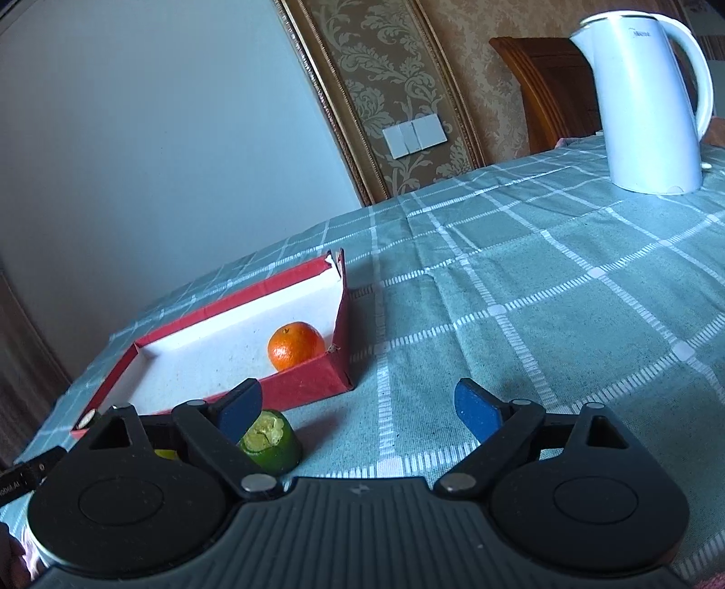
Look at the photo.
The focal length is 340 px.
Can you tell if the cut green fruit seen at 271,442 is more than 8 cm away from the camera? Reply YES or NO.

YES

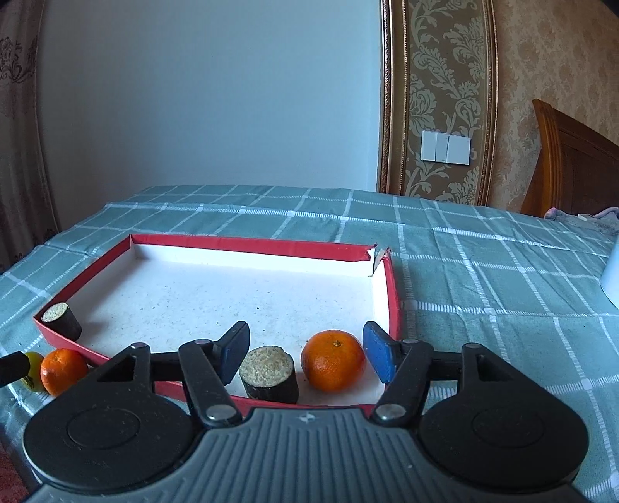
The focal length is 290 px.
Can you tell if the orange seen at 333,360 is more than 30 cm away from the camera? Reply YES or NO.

NO

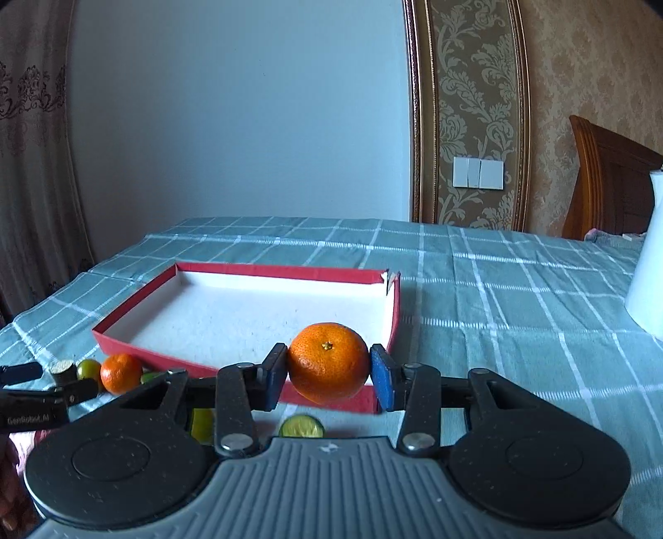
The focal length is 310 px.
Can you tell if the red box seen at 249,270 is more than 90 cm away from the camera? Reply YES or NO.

NO

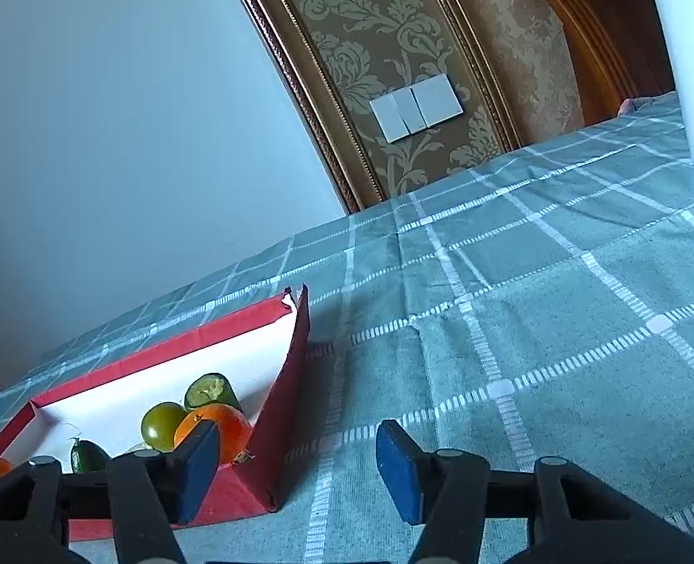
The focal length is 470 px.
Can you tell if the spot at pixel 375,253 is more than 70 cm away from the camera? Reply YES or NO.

NO

